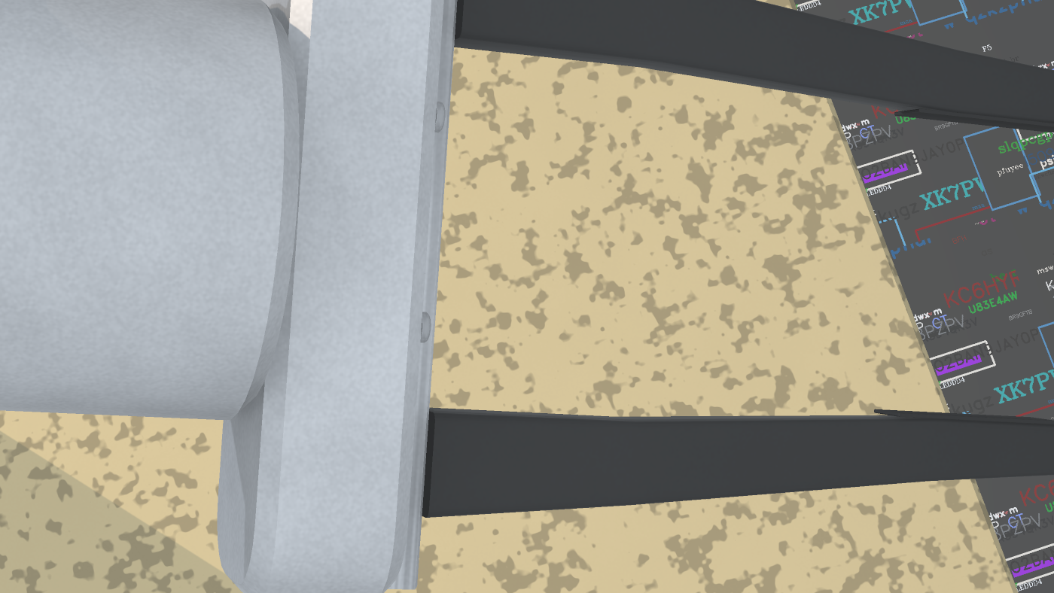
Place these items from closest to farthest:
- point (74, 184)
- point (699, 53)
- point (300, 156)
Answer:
point (74, 184), point (300, 156), point (699, 53)

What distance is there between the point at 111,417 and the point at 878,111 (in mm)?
977

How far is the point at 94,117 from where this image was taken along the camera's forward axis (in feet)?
0.895

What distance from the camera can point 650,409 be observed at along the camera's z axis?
587 millimetres

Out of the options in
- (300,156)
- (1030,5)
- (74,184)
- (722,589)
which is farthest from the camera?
(1030,5)

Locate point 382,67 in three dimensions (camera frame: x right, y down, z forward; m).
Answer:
(-0.023, -0.036, 0.300)

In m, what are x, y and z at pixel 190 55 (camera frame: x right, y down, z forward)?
(-0.050, -0.036, 0.283)

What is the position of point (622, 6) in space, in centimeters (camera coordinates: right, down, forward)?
(1.6, -5.0, 32.7)

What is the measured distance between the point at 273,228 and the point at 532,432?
6.6 centimetres

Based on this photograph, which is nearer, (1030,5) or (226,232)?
(226,232)

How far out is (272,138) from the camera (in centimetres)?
28.1

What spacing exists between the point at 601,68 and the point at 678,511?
14.4 cm

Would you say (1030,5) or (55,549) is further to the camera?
(1030,5)

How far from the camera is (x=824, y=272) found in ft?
1.959

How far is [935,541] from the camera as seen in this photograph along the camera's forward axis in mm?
578

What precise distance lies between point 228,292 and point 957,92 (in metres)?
0.146

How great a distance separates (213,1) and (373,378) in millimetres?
64

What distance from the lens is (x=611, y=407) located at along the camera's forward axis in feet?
1.926

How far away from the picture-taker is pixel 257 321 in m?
0.284

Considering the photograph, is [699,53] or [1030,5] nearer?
[699,53]

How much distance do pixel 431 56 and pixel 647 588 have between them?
0.303m

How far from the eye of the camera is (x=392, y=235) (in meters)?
0.302

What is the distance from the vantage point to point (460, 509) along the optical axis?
0.319 m
